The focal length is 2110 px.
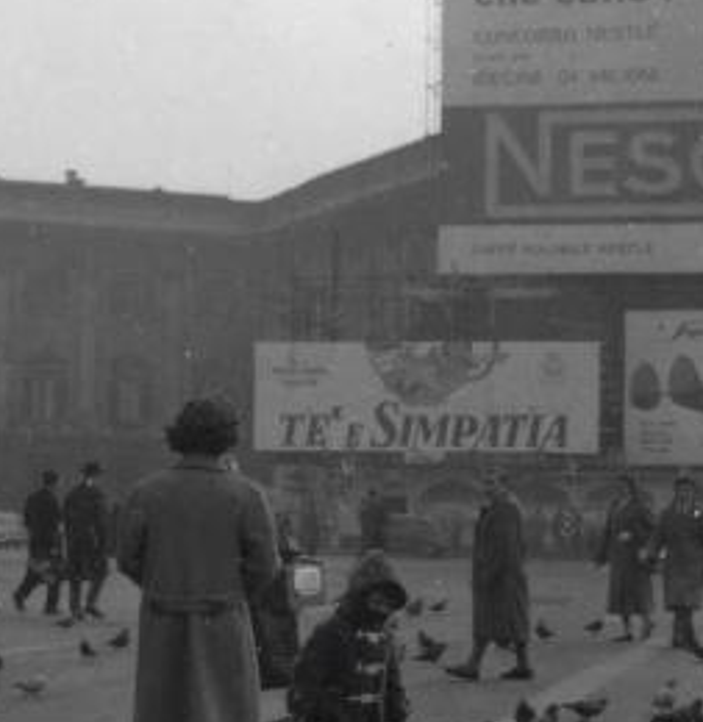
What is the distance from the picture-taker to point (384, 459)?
51.7 meters

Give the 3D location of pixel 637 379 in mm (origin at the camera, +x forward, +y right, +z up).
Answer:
(49581, 6740, -424)

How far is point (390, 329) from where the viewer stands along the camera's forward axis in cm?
6038

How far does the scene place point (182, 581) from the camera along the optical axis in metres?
6.88

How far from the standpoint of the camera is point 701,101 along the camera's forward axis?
49298mm

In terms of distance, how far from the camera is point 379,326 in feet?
194

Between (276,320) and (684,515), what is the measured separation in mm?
50359

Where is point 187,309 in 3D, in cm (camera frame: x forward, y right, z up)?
(7294, -563, 176)

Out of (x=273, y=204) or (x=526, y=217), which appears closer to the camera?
(x=526, y=217)

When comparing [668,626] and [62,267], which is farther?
[62,267]

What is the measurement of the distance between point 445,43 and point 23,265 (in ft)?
85.6

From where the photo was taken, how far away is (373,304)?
5791cm

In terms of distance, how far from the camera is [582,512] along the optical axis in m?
48.5

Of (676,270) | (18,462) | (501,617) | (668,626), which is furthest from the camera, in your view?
(18,462)

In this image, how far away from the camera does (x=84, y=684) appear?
13728 millimetres

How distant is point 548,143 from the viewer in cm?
4956

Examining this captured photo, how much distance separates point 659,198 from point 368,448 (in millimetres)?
9220

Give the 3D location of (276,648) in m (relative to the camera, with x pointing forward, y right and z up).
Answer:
(8.27, -0.29, -1.13)

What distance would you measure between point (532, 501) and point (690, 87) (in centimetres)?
1032

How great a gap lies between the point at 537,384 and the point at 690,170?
6.15m

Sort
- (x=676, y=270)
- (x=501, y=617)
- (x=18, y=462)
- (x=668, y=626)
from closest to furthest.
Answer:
(x=501, y=617) → (x=668, y=626) → (x=676, y=270) → (x=18, y=462)

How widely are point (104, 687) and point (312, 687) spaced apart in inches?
237
